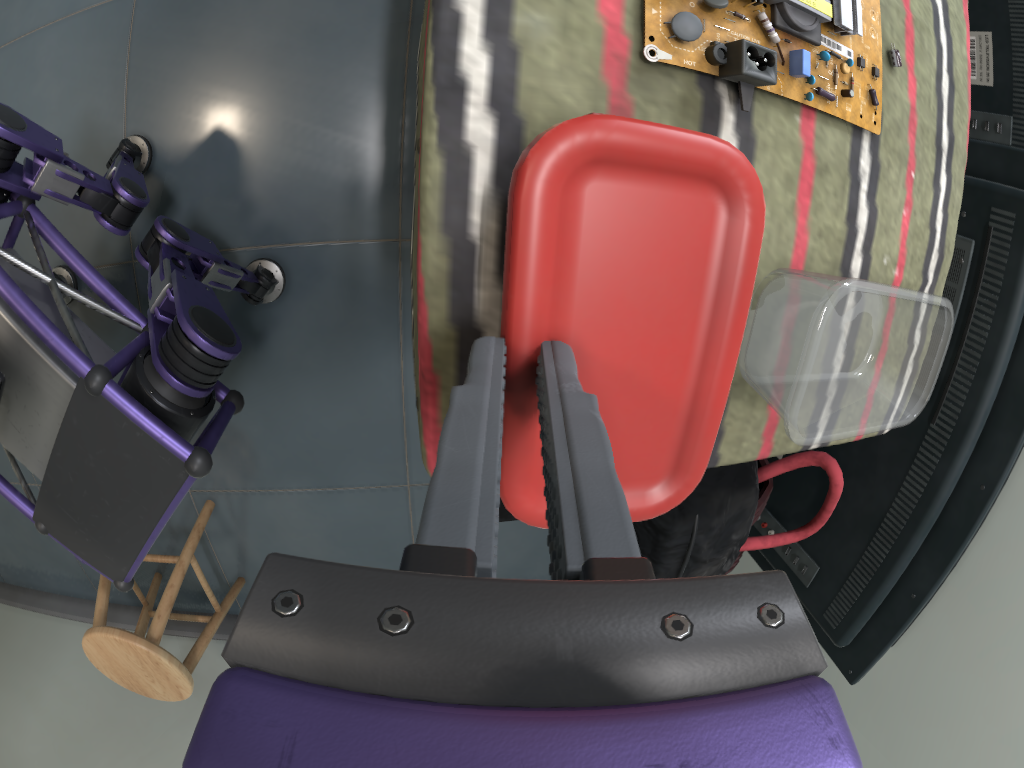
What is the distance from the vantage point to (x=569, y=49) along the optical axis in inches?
6.34

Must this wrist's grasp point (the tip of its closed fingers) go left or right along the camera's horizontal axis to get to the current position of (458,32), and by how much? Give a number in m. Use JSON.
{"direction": "left", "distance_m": 0.025}

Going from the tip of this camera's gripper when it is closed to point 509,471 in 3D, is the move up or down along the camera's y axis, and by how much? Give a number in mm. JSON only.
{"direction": "down", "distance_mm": 43}

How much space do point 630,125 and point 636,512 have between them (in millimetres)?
161

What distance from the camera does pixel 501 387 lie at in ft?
0.432

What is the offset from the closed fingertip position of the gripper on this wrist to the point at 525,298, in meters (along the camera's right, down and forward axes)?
(0.001, -0.020, -0.014)

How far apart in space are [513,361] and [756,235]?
104 mm

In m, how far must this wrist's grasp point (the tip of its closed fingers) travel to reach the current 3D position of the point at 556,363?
0.024

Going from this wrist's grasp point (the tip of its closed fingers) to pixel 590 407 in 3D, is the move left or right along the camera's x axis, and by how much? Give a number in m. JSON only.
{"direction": "right", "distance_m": 0.018}

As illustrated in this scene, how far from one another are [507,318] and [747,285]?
0.309 feet

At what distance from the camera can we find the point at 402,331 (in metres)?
0.969

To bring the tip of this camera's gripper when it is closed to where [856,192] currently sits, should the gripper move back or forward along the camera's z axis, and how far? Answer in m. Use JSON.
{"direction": "forward", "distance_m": 0.052}

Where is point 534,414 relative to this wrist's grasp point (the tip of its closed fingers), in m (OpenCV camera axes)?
(0.005, 0.020, 0.006)

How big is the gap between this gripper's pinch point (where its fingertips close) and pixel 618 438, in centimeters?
5.6

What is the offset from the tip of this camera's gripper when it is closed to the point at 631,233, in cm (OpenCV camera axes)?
(3.8, -4.3, -1.5)

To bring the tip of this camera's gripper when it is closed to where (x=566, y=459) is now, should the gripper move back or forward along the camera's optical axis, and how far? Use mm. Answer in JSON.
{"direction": "back", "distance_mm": 64}

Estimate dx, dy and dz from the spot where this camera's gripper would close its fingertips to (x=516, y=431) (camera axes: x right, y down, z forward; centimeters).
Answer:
(-0.2, 2.6, 0.8)

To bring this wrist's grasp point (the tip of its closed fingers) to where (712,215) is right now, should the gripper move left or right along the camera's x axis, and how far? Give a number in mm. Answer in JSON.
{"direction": "right", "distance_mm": 70}

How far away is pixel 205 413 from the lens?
478 millimetres

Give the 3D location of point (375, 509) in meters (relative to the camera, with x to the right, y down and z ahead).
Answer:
(-0.355, 0.327, 1.156)
